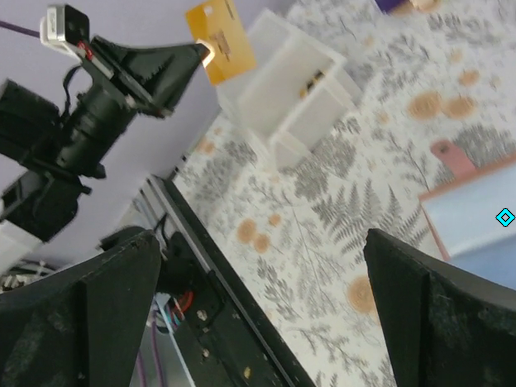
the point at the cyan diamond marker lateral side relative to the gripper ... right
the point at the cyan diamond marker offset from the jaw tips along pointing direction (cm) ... 11.0
